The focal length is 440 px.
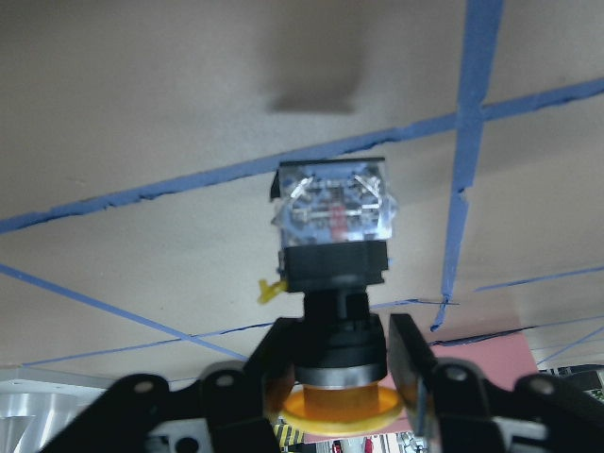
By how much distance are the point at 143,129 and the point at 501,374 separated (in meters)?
0.554

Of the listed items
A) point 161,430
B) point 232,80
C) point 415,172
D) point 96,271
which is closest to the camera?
point 161,430

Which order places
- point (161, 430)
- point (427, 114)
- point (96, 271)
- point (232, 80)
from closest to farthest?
point (161, 430) → point (232, 80) → point (427, 114) → point (96, 271)

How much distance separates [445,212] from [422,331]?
0.309 metres

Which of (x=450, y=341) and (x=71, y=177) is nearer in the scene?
(x=71, y=177)

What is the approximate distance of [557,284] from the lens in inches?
15.02

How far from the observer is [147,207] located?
191 mm

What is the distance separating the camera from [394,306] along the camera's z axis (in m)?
0.386

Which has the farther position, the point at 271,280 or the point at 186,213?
the point at 271,280

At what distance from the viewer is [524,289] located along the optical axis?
15.08 inches

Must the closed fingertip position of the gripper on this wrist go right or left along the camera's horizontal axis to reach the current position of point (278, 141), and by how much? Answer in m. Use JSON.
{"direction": "left", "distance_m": 0.023}

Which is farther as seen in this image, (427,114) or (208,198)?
(208,198)

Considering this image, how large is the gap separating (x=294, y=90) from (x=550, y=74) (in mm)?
84

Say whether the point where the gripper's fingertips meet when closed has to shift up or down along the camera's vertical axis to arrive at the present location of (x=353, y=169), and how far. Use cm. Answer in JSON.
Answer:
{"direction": "up", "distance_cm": 5.5}

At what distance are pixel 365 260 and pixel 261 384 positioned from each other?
4.5 cm

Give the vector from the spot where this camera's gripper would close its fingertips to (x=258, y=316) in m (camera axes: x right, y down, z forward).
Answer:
(-0.055, 0.038, 0.211)

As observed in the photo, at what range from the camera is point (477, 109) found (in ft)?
0.509

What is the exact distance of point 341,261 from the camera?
0.127 metres

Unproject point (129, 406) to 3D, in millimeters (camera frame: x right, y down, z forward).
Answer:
(-40, 40, 97)

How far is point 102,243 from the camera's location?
0.217 meters

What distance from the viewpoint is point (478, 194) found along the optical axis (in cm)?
21.4

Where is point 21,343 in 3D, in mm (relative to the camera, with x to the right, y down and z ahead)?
(-240, 99, 367)

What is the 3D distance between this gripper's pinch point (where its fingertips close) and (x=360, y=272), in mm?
40

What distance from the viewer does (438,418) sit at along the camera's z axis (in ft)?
0.281

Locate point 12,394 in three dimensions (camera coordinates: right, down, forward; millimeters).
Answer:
(-333, 191, 493)

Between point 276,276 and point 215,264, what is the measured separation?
0.046 metres

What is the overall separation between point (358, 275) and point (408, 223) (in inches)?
4.55
